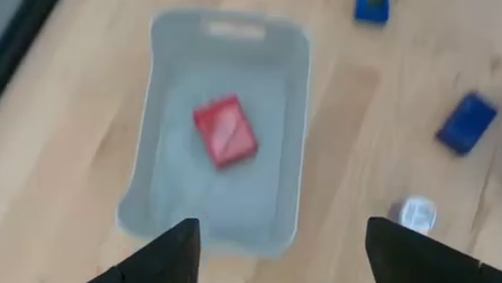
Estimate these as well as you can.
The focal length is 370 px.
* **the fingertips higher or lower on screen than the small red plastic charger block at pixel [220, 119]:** Lower.
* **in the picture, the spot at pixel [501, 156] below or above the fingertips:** Above.
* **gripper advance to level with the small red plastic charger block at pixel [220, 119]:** 247 millimetres.
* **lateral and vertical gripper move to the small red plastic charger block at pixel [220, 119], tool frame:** Left: 37 millimetres, down: 24 millimetres.
